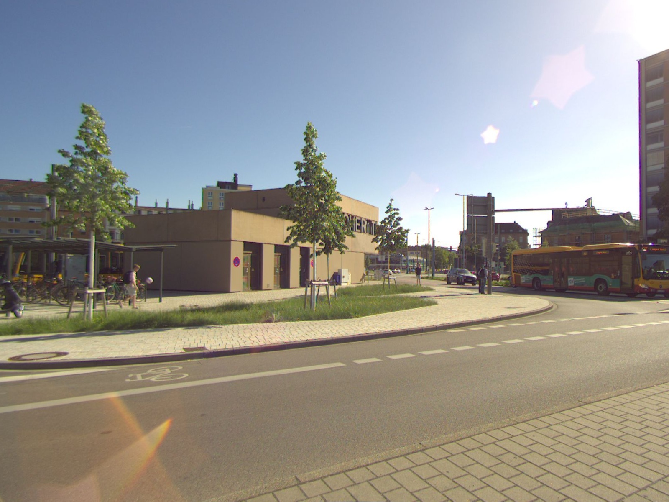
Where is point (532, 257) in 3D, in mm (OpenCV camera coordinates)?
(16788, 522, 33891)

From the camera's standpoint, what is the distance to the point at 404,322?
1002 cm

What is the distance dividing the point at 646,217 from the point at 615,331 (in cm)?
7799

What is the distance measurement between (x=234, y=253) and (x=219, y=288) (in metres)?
2.04

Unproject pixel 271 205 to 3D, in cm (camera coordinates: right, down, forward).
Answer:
(-501, -353, 3347)

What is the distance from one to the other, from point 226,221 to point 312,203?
38.8 feet

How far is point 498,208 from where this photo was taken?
26.0 metres

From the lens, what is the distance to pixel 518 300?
16606 millimetres

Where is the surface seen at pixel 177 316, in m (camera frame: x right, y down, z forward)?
(-4.43, 1.79, 12.00)

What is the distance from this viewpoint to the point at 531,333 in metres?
8.68

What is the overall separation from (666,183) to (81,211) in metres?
53.5

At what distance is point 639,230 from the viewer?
6997cm

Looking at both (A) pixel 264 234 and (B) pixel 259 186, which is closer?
(A) pixel 264 234

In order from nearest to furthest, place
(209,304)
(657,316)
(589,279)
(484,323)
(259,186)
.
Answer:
(484,323), (657,316), (209,304), (589,279), (259,186)

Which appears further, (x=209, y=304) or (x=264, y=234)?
(x=264, y=234)

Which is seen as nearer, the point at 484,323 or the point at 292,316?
the point at 484,323

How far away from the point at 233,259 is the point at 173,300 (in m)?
5.79

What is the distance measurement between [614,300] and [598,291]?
7381 millimetres

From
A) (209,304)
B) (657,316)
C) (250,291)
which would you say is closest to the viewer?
(657,316)

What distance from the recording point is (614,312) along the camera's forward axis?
12.5 metres

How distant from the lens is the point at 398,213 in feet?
87.4

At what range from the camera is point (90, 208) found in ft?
38.0

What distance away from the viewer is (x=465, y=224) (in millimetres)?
25957
